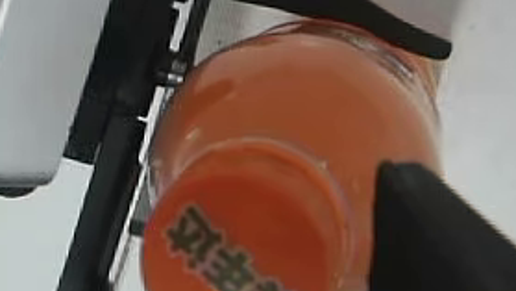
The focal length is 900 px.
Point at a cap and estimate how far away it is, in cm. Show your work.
Location: (245, 247)
Edge pixels: (146, 225), (337, 273)
Apparent size = sqrt((337 - 146)^2 + (273 - 225)^2) = 197 px
Real size ≈ 3.1 cm
Distance = focal length * real size / apparent size = 900 * 3.1 / 197 = 14.2 cm
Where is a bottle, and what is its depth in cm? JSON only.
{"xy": [278, 132], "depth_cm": 15.9}
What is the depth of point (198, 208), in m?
0.142
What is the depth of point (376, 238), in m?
0.115
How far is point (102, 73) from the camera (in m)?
0.252
